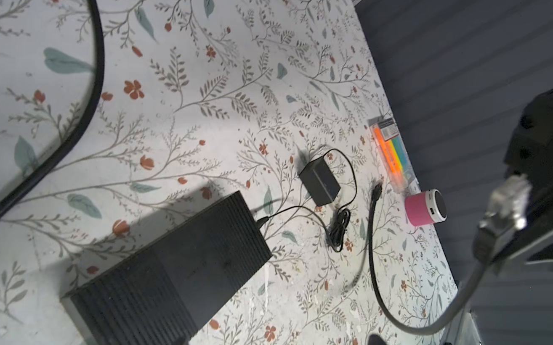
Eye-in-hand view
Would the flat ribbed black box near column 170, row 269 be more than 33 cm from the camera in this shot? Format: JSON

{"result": false}

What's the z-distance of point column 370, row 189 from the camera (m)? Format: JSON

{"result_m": 0.494}

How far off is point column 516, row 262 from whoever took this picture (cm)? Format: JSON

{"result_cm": 12.9}

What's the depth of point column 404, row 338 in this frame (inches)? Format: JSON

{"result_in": 16.8}

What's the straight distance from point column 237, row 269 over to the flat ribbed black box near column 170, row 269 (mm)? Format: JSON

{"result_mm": 56}

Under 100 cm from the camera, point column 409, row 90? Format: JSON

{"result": true}

